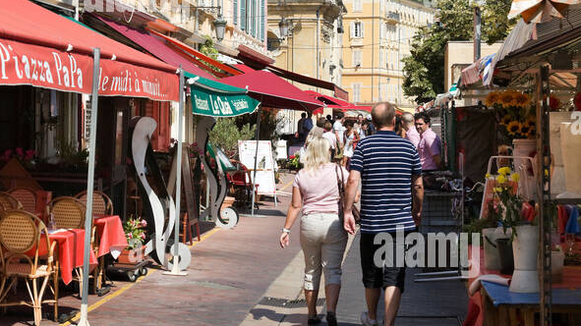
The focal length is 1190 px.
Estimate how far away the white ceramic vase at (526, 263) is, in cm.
659.8
